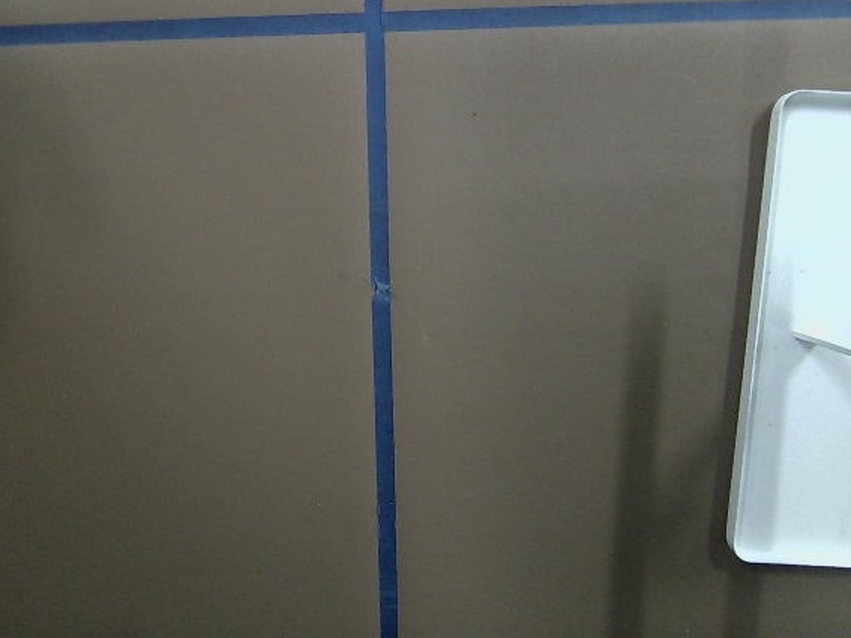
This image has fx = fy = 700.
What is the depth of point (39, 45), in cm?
35.3
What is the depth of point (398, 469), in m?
0.370
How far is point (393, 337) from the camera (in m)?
0.363
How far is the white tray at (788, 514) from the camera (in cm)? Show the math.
Real size: about 24.1 cm
Edge pixels: (789, 95), (789, 563)
Size in the image = 563 - 95 = 468 px
Depth = focal length * real size / size in the image = 700 * 24.1 / 468 = 36.0 cm
